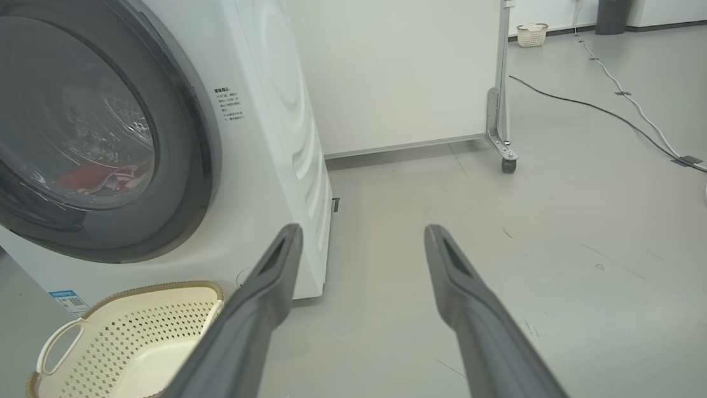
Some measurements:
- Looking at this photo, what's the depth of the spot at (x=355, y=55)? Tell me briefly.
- Around 36.1 inches.
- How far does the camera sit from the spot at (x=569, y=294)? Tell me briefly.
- It's about 23.0 inches away.
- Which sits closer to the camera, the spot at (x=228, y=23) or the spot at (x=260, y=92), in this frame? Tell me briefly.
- The spot at (x=228, y=23) is nearer.
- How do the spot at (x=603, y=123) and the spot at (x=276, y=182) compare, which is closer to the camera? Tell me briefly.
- Looks like the spot at (x=276, y=182).
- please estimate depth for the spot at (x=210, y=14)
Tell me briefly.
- It's roughly 13.9 inches from the lens.
